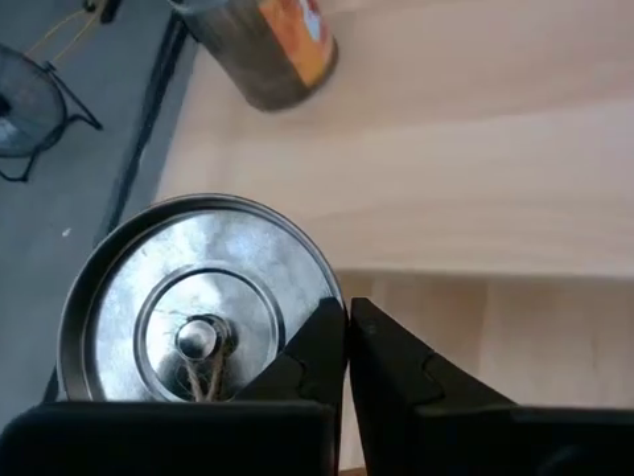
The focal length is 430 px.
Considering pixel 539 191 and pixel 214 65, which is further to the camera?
pixel 214 65

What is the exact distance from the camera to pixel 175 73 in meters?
2.165

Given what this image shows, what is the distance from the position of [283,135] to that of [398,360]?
9.61 inches

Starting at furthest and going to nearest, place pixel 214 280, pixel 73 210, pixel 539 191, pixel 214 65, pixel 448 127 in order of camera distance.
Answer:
1. pixel 73 210
2. pixel 214 65
3. pixel 448 127
4. pixel 539 191
5. pixel 214 280

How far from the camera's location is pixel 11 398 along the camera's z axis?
1.719 meters

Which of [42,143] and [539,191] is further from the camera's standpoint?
[42,143]

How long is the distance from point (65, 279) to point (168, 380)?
2.069 m

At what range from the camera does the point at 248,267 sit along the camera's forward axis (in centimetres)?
12.7

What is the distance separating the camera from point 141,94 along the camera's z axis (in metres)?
2.197

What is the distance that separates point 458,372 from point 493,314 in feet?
0.992

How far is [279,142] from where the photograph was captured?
29.4cm

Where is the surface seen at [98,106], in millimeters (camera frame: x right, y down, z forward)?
(-1199, -720, 2296)

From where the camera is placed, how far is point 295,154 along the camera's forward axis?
28.5cm

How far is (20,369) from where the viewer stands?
1763 millimetres

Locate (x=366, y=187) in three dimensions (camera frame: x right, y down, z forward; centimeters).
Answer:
(2.9, -3.0, 25.6)

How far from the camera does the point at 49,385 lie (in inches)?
65.87

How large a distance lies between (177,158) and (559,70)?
260 millimetres
